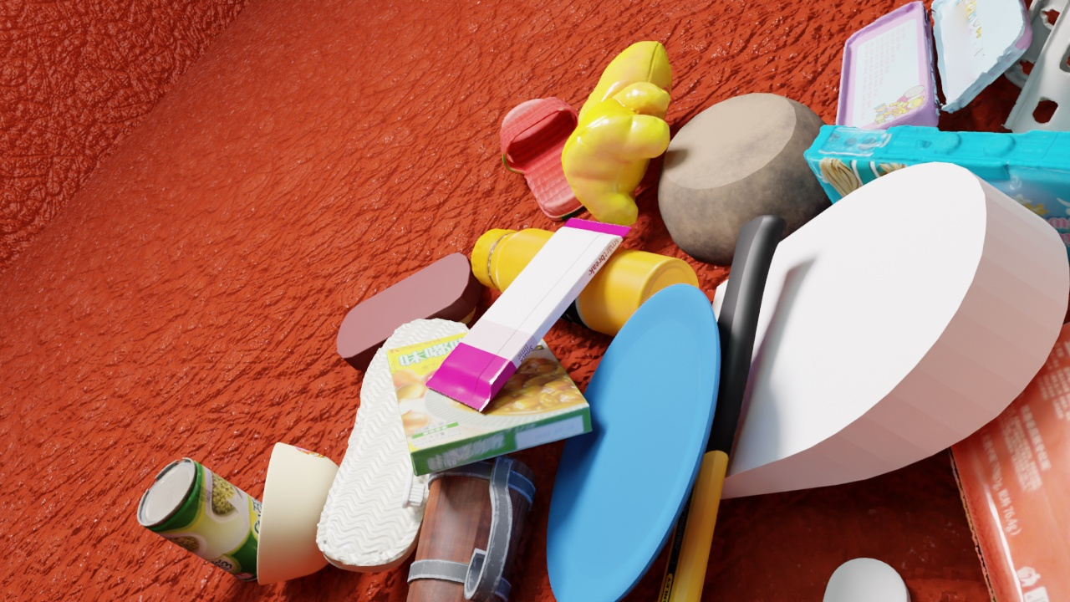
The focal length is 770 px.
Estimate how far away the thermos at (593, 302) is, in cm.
69.5
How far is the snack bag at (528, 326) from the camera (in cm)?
60.7
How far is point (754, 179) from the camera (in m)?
0.630
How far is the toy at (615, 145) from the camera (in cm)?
74.3
